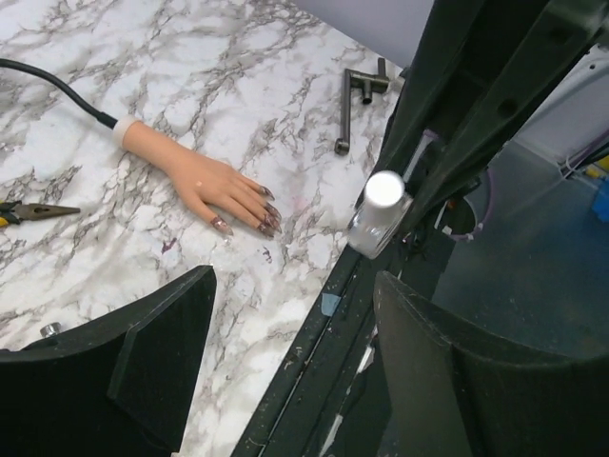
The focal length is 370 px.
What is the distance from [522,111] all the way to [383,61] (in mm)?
630

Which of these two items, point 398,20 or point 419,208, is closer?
point 419,208

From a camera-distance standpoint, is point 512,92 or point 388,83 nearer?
point 512,92

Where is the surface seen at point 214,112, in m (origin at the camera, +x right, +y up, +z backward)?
(-0.152, 0.198, -0.611)

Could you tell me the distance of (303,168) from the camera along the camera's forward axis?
1.992 ft

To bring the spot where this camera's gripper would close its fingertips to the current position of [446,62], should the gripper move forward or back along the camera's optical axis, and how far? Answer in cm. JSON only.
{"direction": "forward", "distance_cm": 2.5}

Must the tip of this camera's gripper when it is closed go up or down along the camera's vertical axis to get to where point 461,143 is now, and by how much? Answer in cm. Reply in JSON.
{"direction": "up", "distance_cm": 6.3}

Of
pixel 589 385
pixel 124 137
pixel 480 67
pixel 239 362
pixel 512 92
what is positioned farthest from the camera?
pixel 124 137

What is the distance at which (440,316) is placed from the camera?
95mm

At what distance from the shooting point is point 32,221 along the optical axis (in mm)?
468

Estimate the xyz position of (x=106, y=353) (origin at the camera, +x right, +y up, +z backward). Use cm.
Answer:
(-3.8, -2.3, -7.0)

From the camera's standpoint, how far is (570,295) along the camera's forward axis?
0.63m

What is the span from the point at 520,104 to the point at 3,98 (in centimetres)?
65.9

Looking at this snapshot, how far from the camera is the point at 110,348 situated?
72 mm

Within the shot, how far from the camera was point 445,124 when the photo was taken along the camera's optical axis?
22.5 centimetres

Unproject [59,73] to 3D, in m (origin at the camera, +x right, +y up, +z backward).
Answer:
(-0.384, 0.247, -0.571)

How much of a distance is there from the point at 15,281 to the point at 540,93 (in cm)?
53.8

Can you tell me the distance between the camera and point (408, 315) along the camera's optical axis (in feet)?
0.32

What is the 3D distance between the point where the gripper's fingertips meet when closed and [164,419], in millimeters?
67

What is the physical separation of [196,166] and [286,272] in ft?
0.64

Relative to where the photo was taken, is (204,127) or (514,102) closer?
(514,102)

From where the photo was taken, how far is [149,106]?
1.923ft

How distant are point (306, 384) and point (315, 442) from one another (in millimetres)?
66

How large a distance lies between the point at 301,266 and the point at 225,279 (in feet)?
0.35

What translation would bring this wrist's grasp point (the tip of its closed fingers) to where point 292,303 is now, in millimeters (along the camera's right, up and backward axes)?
(-13, -76, -358)

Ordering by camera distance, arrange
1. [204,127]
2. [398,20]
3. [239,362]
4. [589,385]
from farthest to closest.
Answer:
[398,20]
[204,127]
[239,362]
[589,385]

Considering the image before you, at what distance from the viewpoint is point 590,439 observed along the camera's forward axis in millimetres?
40
